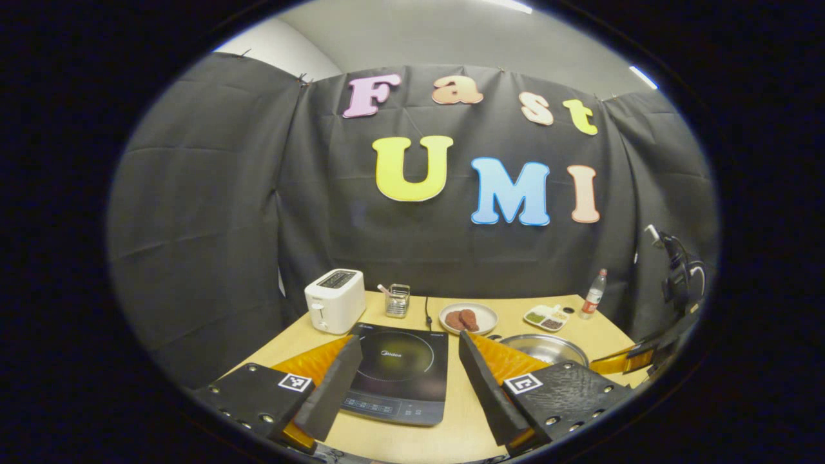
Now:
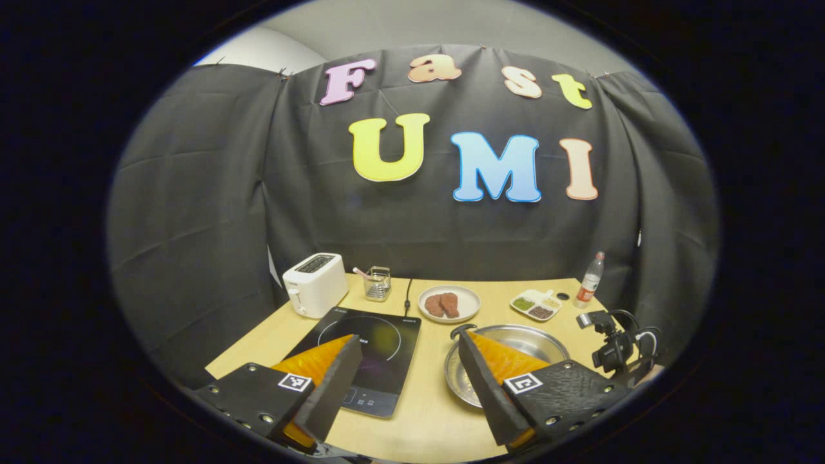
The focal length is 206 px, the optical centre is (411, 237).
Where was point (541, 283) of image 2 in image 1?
[548, 299]
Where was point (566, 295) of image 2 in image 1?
[571, 309]
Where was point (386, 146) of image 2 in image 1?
[410, 166]
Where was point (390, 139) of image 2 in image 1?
[414, 159]
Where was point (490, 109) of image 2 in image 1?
[507, 135]
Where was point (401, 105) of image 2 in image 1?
[425, 125]
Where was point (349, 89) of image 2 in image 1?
[373, 104]
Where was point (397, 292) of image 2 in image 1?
[415, 308]
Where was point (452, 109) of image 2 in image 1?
[473, 133]
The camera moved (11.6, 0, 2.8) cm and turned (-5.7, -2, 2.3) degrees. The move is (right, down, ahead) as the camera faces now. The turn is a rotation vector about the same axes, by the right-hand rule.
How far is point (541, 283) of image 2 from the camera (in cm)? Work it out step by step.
Same point in image 1: (548, 299)
Lens distortion: too large to triangulate
Depth by eye ≈ 77.6 cm
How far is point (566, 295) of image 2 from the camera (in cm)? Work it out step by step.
Same point in image 1: (571, 309)
Lens distortion: too large to triangulate
Depth by eye ≈ 64.9 cm
